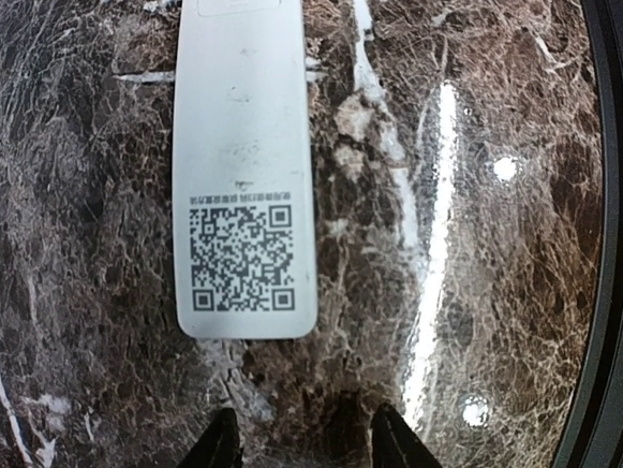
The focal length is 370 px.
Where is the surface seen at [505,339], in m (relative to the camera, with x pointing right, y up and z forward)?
(0.064, -0.035, 0.106)

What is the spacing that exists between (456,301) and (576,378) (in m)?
0.063

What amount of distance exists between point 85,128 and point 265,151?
74 mm

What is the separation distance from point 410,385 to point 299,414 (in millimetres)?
36

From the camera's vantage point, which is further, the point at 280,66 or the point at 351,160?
the point at 351,160

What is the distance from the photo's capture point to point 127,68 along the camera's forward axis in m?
0.110

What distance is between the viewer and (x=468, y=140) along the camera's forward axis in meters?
0.108

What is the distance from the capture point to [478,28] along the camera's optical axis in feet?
0.357

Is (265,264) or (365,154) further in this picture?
(365,154)

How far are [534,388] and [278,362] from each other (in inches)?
3.54

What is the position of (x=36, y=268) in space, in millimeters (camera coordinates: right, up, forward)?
(-100, -13, 108)

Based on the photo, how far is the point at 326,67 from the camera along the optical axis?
10.9 cm

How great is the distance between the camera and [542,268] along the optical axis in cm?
10.7

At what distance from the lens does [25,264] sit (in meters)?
0.108

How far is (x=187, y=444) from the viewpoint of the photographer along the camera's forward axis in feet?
0.349

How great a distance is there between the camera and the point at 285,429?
10.6cm

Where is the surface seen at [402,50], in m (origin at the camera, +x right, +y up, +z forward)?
(0.030, 0.060, 0.109)

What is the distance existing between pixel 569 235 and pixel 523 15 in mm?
85

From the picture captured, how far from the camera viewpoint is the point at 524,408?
0.105 metres

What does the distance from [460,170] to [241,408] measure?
0.333 ft
